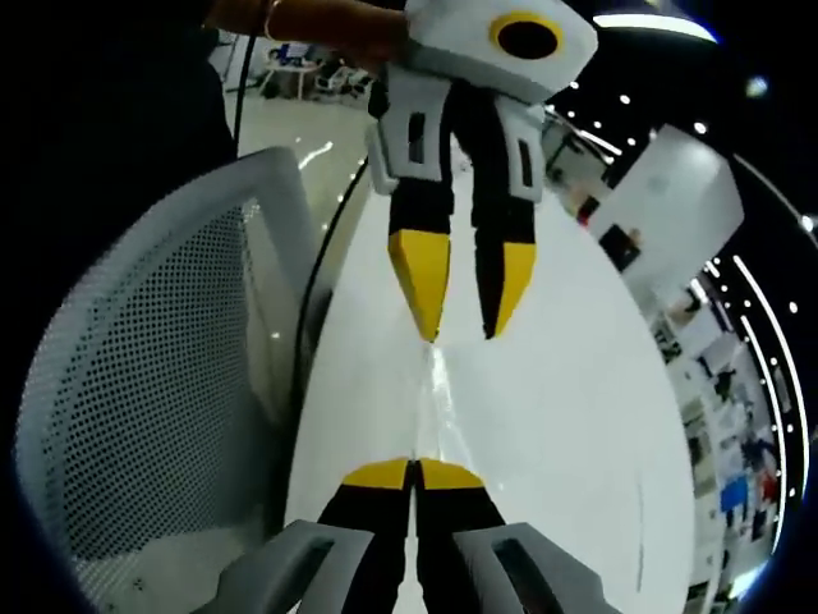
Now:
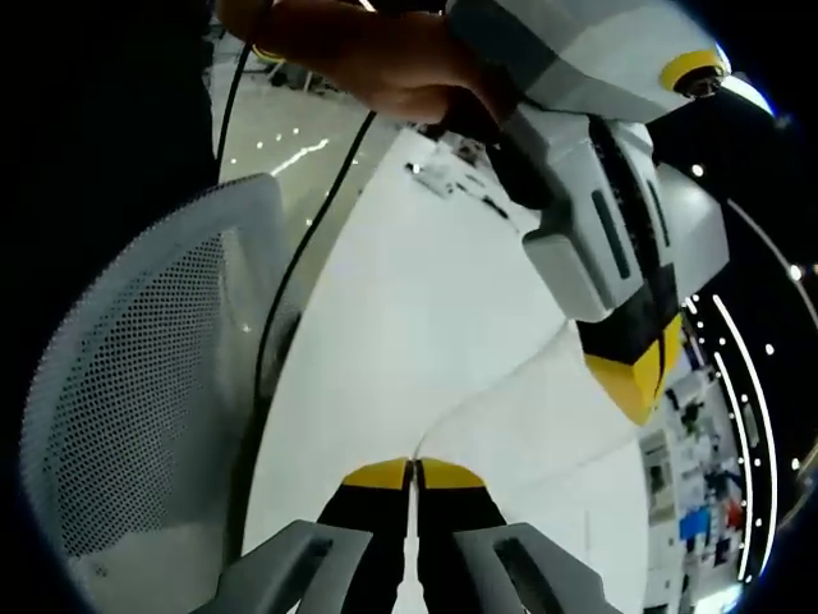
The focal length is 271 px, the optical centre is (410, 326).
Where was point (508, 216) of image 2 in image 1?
hidden
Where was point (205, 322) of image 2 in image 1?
[229, 307]
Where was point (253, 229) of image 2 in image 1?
[275, 205]
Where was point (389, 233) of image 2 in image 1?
hidden
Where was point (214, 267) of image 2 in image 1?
[235, 246]
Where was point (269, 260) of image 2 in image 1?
[294, 238]
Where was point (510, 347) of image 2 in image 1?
[549, 318]
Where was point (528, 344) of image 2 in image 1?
[566, 315]
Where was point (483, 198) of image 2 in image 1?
hidden
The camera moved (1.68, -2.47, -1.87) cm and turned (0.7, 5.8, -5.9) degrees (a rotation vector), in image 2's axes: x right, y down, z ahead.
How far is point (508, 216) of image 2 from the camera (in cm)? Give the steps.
Match in image 1: hidden, so can't triangulate
Depth: about 105.3 cm
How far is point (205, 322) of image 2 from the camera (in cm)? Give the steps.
Match in image 1: (229, 307)
Lens distortion: too large to triangulate
Depth: about 17.7 cm
